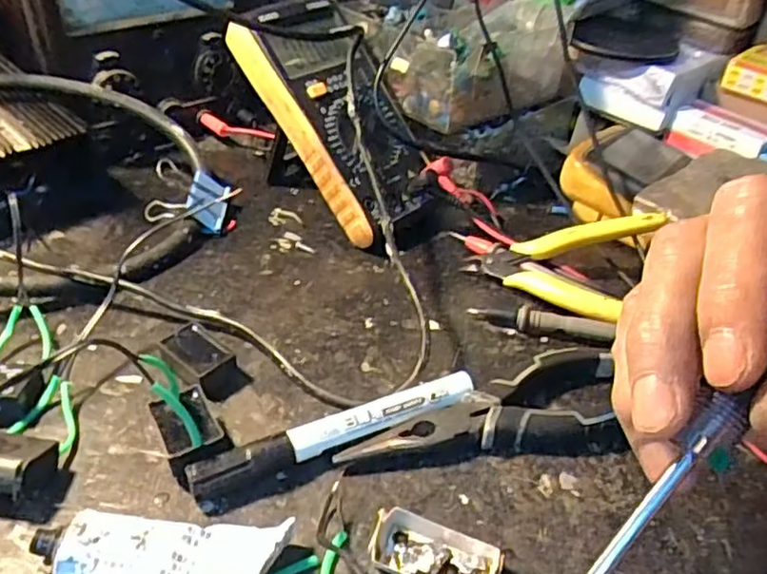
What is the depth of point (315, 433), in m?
0.293
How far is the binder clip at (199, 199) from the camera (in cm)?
45.1
